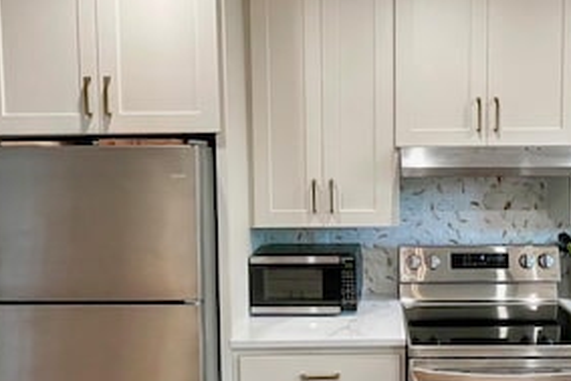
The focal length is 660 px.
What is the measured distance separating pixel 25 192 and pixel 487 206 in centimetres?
193

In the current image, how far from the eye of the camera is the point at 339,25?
277 cm

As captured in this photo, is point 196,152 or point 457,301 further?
point 457,301

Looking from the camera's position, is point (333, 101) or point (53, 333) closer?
point (53, 333)

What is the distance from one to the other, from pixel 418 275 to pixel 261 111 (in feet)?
3.31

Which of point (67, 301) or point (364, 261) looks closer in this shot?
point (67, 301)

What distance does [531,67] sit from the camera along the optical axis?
106 inches

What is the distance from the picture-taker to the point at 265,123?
2.82 meters

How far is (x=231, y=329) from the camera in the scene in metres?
2.49

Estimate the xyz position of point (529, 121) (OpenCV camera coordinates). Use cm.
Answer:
(104, -29, 270)

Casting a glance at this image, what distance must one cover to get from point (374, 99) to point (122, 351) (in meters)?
1.39

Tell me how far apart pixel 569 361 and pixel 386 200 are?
0.99m

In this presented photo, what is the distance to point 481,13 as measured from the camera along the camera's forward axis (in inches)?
106

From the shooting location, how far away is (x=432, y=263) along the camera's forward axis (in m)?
2.93

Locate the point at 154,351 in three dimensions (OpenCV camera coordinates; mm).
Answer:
(-443, 562, 2343)

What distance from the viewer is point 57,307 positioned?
2363 millimetres

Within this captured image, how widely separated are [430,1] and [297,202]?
101 centimetres

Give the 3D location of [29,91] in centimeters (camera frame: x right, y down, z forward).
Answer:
(-89, -35, 251)

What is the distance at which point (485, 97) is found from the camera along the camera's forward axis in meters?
2.72

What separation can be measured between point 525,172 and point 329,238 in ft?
3.30

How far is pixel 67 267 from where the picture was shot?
2.35m
